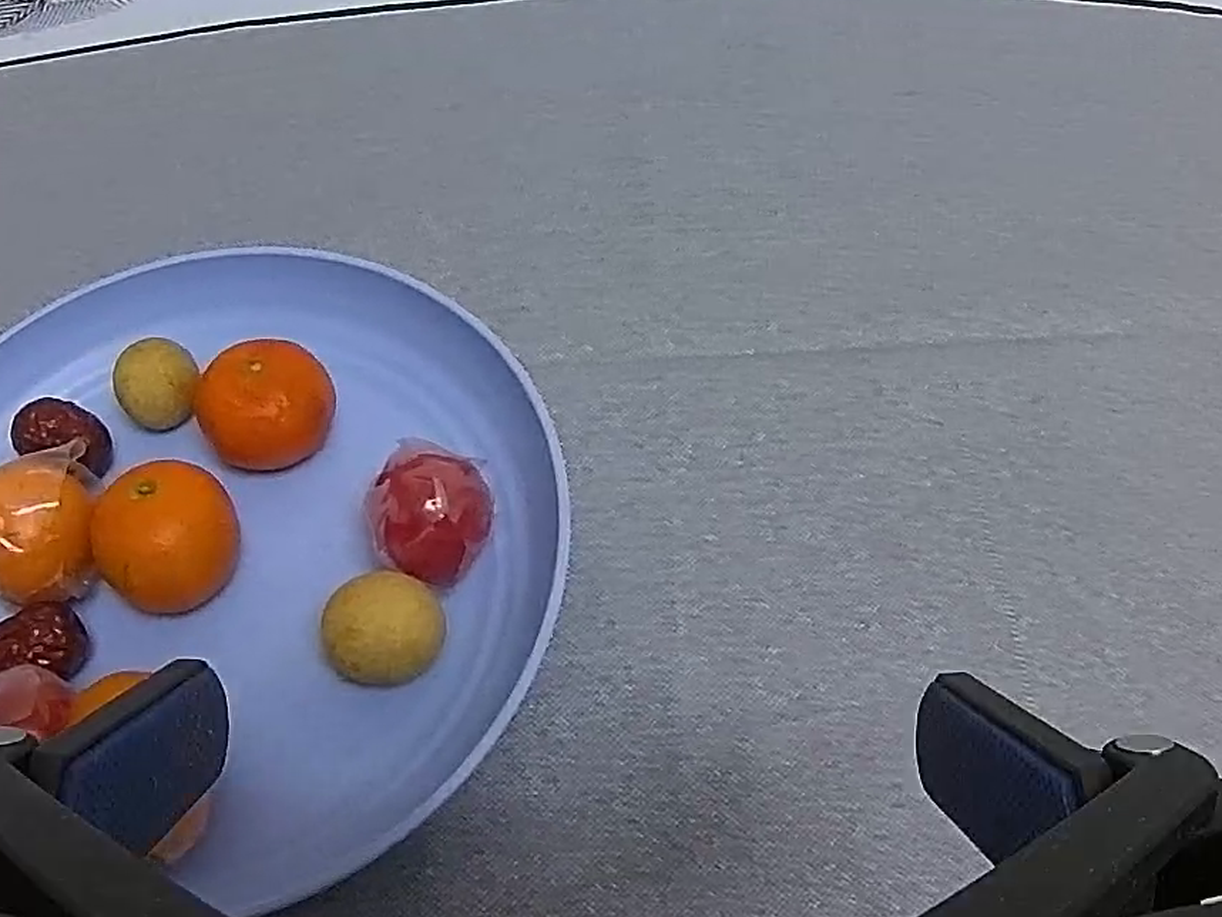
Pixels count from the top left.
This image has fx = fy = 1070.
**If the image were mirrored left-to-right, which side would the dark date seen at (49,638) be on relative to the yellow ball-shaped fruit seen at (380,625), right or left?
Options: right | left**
right

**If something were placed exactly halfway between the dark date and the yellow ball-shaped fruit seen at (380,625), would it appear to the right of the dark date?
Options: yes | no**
yes

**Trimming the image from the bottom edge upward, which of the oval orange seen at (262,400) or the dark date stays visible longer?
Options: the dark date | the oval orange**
the oval orange

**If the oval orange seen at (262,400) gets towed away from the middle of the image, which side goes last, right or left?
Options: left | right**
right

